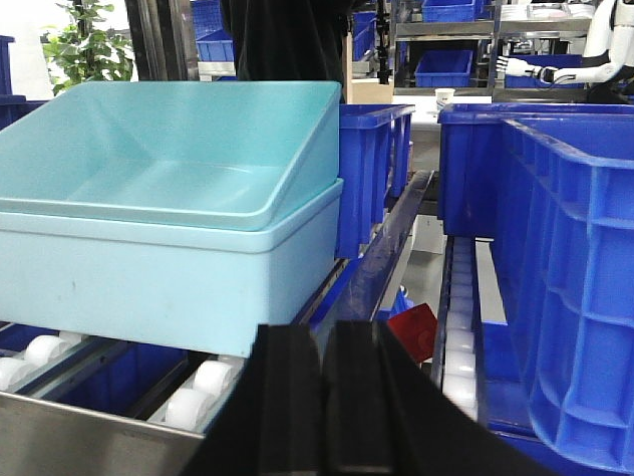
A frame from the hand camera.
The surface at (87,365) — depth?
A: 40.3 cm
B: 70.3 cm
A
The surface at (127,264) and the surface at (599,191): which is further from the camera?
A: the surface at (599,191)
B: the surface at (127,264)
B
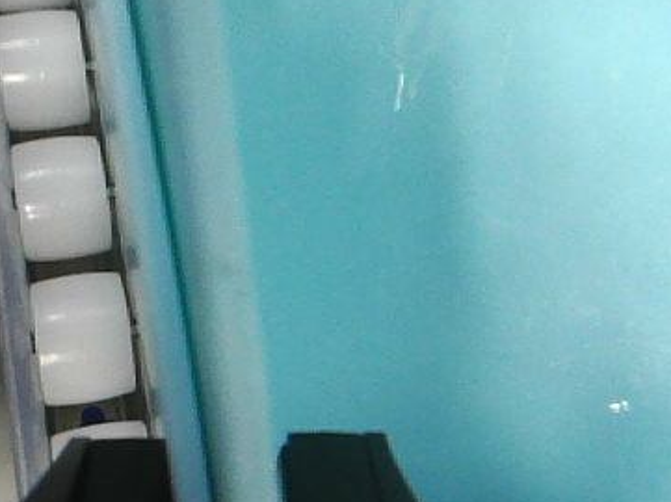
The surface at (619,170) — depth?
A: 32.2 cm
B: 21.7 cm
B
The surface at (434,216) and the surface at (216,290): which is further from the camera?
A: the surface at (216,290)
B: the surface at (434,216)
B
